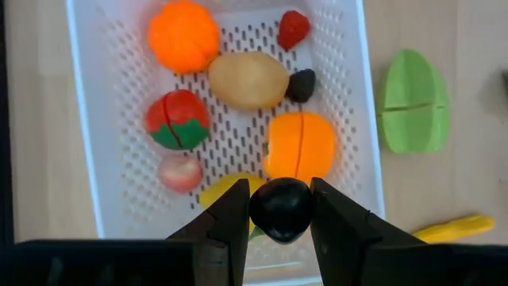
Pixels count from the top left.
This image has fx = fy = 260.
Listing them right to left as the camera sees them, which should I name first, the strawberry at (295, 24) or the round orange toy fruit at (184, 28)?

the strawberry

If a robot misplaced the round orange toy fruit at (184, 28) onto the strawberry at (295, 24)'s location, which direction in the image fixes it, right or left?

left

